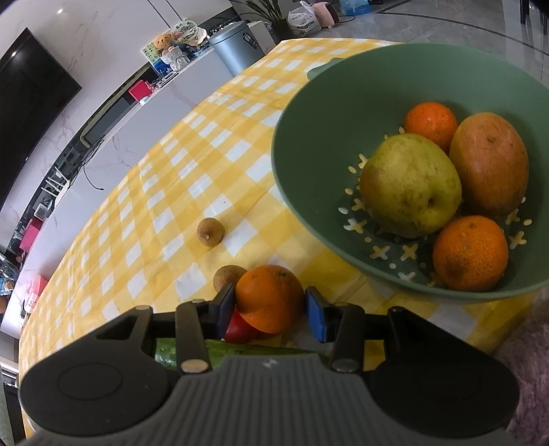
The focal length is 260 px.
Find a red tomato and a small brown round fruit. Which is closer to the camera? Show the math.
Red tomato: at (239, 332), depth: about 15.4 cm
Small brown round fruit: at (210, 231), depth: about 22.3 cm
Comparison: 15.4 < 22.3
Closer: red tomato
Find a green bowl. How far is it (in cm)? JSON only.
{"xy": [338, 118], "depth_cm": 17.5}
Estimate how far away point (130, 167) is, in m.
1.463
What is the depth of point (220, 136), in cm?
34.0
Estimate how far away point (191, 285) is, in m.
0.221
